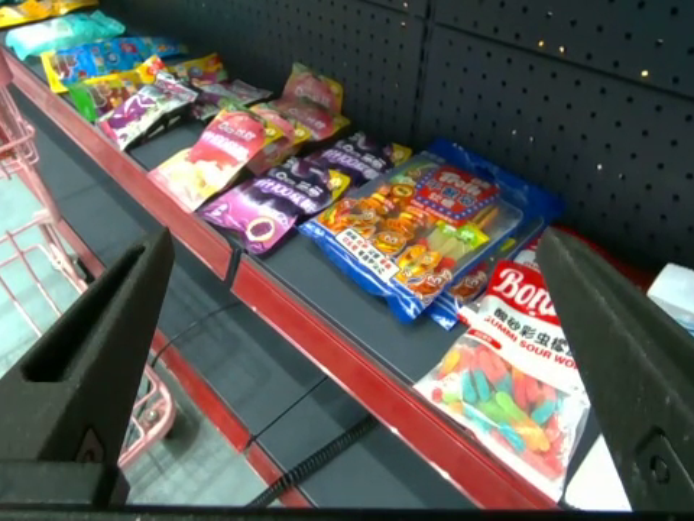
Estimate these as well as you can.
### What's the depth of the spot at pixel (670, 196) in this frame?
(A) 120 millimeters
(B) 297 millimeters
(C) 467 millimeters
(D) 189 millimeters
C

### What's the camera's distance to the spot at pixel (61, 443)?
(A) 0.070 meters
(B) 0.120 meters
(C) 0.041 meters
A

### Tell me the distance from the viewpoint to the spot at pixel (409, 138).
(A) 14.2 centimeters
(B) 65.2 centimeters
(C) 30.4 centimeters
B

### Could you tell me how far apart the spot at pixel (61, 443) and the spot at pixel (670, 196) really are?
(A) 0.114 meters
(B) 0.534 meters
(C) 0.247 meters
B

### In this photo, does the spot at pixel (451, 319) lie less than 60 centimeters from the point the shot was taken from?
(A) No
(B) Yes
B

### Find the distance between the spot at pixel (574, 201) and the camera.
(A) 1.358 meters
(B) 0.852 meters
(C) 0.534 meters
C

